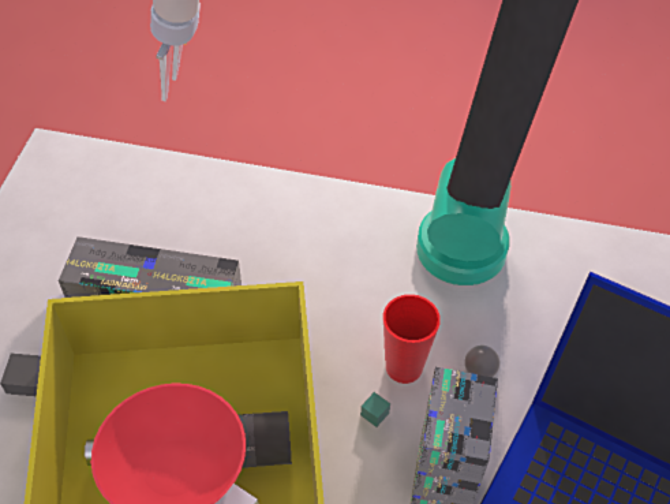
Distance of the ball at (482, 361) relative to the cup at (410, 325)? Round it.
The estimated distance from the ball at (482, 361) to the cup at (410, 325) is 10 cm.
Depth estimate for the laptop at (620, 452), please. Round it.
Along the camera's viewing axis, the laptop at (620, 452) is 105 cm out.
What's the distance to the cup at (410, 325) from the camera position? Round it.
Seen from the camera, the cup at (410, 325) lies at a depth of 110 cm.
The cube at (375, 409) closer than 200 cm to the lens?
Yep.
Now find how far the cube at (375, 409) is from the laptop at (620, 452). Round it.
The distance of the laptop at (620, 452) from the cube at (375, 409) is about 28 cm.
If I'm looking through this camera, how far away is the surface at (269, 471)? Round it.
The surface at (269, 471) has a depth from the camera of 104 cm.
